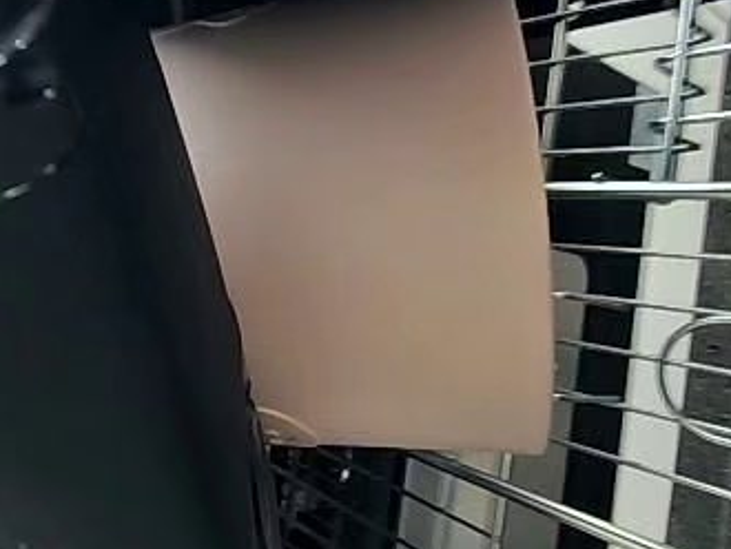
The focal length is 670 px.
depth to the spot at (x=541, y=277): 8 cm
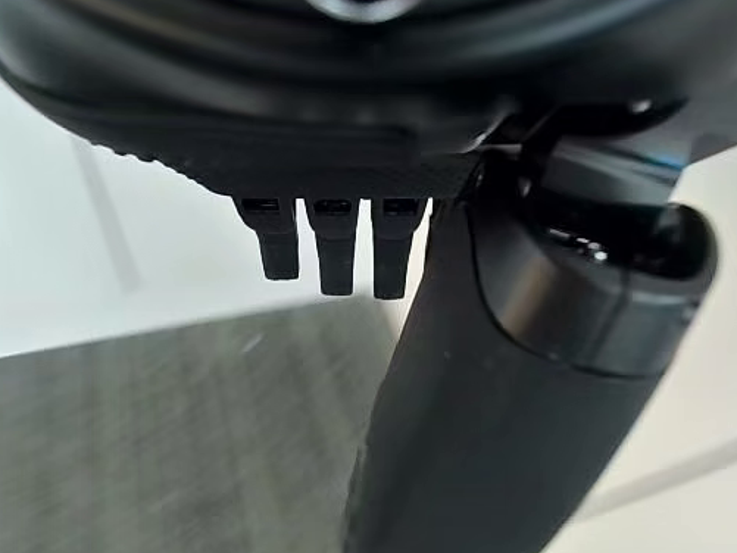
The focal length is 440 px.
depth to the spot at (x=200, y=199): 50 cm
